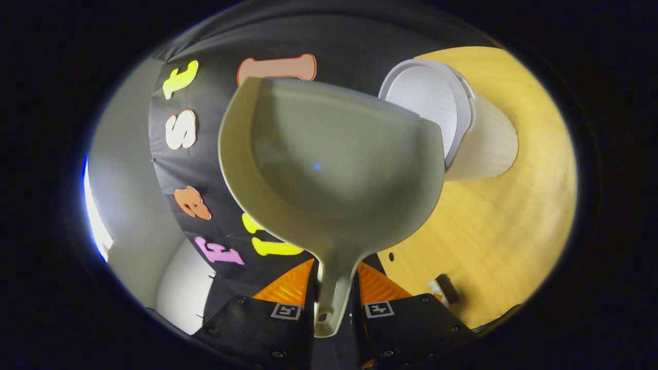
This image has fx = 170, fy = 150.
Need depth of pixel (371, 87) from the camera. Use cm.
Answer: About 48 cm
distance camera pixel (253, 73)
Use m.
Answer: About 0.40 m
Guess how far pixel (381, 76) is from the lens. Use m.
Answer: About 0.46 m
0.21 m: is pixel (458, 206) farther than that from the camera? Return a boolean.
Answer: True
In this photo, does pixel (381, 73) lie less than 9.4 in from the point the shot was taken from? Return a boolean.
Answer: False
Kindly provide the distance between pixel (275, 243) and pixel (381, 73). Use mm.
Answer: About 948 mm
